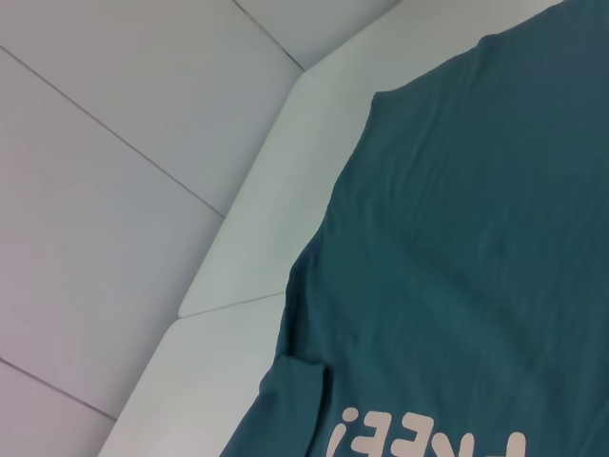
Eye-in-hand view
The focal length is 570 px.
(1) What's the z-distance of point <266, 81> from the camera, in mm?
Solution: 1168 mm.
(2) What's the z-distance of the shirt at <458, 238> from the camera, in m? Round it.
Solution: 0.50 m.
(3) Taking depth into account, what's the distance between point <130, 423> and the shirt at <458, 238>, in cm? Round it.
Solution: 55 cm.
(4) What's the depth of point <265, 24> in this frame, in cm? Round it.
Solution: 115 cm.
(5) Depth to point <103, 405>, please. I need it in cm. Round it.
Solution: 88 cm.
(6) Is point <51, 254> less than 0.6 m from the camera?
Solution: No.
